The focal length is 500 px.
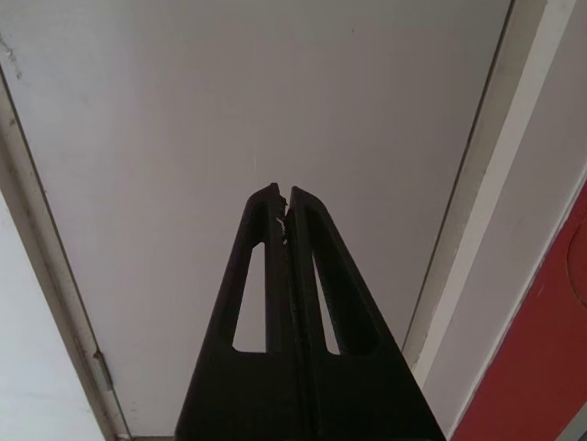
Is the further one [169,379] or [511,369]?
[169,379]

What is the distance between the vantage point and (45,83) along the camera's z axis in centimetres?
49.9

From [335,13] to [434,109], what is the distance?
16.1 cm

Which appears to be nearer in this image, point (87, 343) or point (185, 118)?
point (185, 118)

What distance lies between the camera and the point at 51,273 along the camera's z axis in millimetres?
677

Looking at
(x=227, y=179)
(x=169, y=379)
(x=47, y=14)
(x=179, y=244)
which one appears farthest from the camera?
(x=169, y=379)

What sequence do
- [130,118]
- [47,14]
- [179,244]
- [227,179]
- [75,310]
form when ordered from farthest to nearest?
1. [75,310]
2. [179,244]
3. [227,179]
4. [130,118]
5. [47,14]

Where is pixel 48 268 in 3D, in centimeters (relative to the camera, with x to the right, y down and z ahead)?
(-34.4, 6.7, 66.9)

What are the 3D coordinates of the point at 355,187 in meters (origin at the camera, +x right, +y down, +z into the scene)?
(0.075, -0.042, 0.634)

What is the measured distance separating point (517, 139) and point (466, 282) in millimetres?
223

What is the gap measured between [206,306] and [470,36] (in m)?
0.50

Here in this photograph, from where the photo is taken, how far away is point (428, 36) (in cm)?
51.8

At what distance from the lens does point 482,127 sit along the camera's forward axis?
59.6 centimetres

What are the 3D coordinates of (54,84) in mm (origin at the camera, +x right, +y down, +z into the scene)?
(-251, -143, 502)

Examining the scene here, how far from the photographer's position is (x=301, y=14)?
48.7cm

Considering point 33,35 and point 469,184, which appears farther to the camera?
point 469,184

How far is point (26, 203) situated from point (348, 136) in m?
0.40

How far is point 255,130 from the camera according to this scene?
565 mm

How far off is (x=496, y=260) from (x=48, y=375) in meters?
0.71

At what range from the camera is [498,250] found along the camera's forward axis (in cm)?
67.2

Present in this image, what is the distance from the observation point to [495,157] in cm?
60.8

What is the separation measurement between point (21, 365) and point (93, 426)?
21.8cm

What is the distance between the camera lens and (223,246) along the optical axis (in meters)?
0.68
